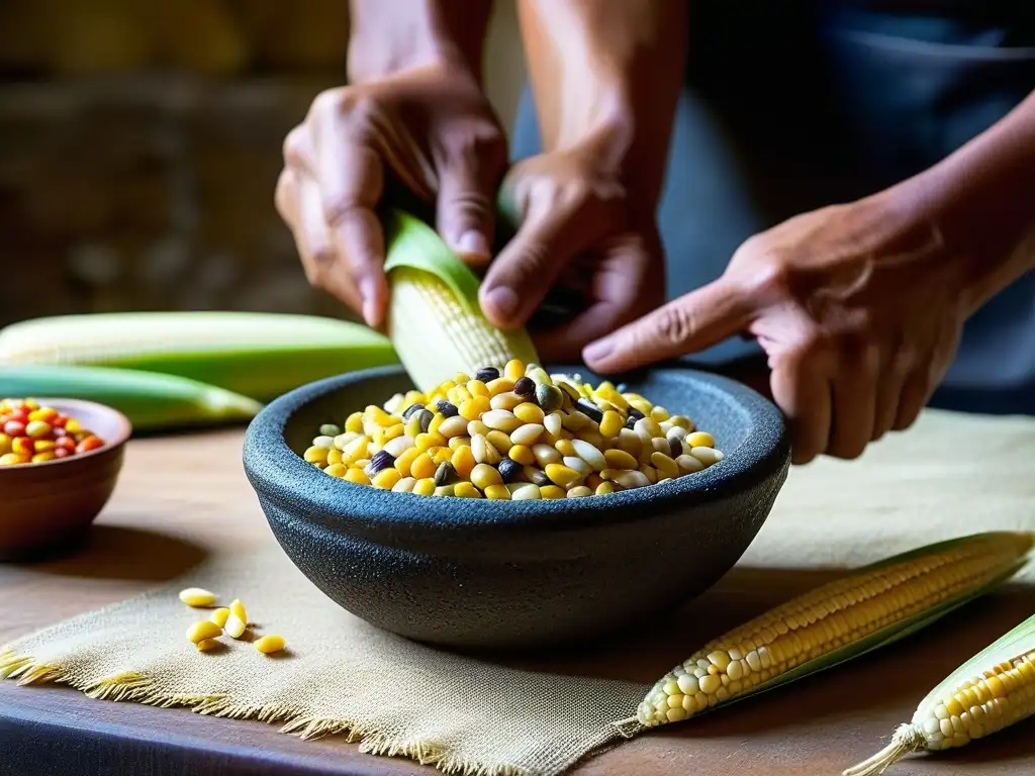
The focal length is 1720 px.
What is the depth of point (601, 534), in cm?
63.4
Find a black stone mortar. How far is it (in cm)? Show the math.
Pixel: (518, 541)
Edge pixels: (273, 531), (766, 515)
Size in pixels = sqrt((766 - 273)^2 + (531 - 515)^2) = 493 px
Actual size: about 18.7 cm
Depth = focal length * actual size / size in pixels = 1720 * 18.7 / 493 = 65.2 cm
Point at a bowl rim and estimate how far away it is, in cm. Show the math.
Pixel: (494, 514)
Edge pixels: (251, 477), (788, 465)
Size in pixels = sqrt((788 - 251)^2 + (477 - 465)^2) = 537 px
Actual size: about 20.4 cm
Depth = focal length * actual size / size in pixels = 1720 * 20.4 / 537 = 65.3 cm
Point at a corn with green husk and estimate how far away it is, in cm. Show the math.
Pixel: (439, 309)
Edge pixels: (385, 220), (476, 370)
Size in pixels = sqrt((476 - 385)^2 + (370 - 220)^2) = 175 px
Actual size: about 8.7 cm
Depth = focal length * actual size / size in pixels = 1720 * 8.7 / 175 = 85.5 cm
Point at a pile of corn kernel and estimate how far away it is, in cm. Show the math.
Pixel: (512, 438)
Edge pixels: (313, 441), (712, 438)
Size in pixels = sqrt((712 - 313)^2 + (441 - 438)^2) = 399 px
Actual size: about 16.3 cm
Depth = focal length * actual size / size in pixels = 1720 * 16.3 / 399 = 70.3 cm
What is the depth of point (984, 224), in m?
0.834
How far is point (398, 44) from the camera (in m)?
1.035
